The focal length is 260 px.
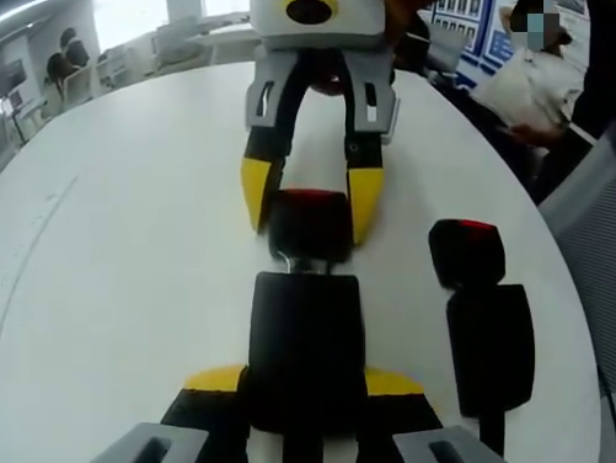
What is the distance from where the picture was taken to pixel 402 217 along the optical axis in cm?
20.1

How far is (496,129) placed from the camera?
0.67 meters

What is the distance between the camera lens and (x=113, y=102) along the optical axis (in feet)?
1.41

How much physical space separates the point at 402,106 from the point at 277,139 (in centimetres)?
30.1

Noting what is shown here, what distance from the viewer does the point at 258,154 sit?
0.17m

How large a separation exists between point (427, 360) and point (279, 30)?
21.7 centimetres

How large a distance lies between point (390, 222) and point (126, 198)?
9.48 inches

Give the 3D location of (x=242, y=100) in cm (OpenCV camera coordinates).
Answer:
(-9.7, -20.1, 35.4)

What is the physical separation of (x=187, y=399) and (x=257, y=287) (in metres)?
0.07

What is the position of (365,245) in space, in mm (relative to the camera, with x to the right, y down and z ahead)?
(41, 10, 181)

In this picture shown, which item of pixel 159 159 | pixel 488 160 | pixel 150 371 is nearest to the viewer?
pixel 150 371

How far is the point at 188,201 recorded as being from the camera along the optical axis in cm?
20.4

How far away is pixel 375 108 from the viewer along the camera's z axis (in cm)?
14.8

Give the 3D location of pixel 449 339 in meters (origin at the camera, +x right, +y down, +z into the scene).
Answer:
(0.089, 0.065, 0.136)

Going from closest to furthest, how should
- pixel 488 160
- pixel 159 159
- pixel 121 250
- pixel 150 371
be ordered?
pixel 150 371, pixel 121 250, pixel 159 159, pixel 488 160

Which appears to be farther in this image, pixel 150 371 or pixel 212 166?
pixel 212 166

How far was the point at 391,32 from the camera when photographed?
13.8cm

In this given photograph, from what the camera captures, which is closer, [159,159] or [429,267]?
[429,267]

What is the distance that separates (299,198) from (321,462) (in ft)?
0.50

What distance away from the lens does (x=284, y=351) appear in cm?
10.5

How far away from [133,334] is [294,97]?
0.19m

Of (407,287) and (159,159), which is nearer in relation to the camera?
(407,287)

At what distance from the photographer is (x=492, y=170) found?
0.882ft
